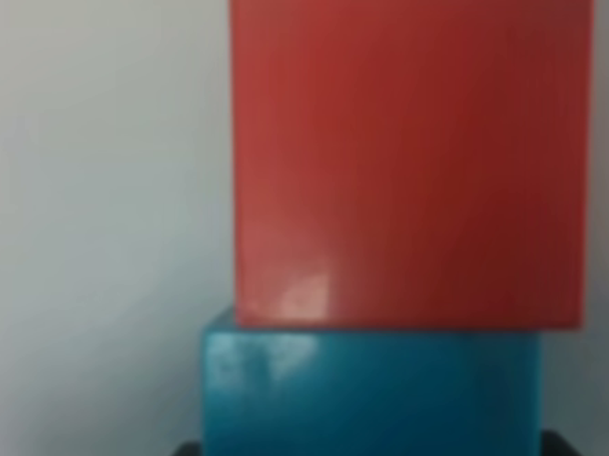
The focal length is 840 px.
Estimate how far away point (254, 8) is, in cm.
9.7
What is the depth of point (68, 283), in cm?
14.0
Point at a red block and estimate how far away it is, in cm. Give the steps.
Position in the image: (414, 104)
Edges: (234, 148), (586, 148)
Apparent size = 586 - 234 = 352 px
Physical size ≈ 4.1 cm
Depth = focal length × physical size / apparent size = 840 × 4.1 / 352 = 9.8 cm
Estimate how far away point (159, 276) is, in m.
0.139
